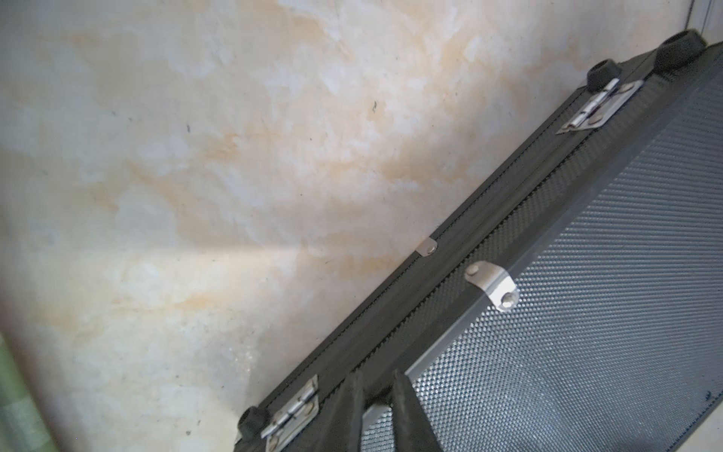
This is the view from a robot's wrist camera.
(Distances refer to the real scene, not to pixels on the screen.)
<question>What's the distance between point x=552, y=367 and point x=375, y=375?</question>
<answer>About 8.7 cm, straight-line.</answer>
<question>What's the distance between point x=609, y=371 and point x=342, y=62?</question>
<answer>About 20.1 cm, straight-line.</answer>
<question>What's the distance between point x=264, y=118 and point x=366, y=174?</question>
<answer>About 5.4 cm, straight-line.</answer>
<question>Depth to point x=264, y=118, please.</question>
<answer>Roughly 11.6 cm from the viewpoint.</answer>
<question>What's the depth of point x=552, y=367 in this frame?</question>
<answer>About 11.7 cm.</answer>
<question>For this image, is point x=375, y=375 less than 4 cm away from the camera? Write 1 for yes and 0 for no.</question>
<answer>0</answer>
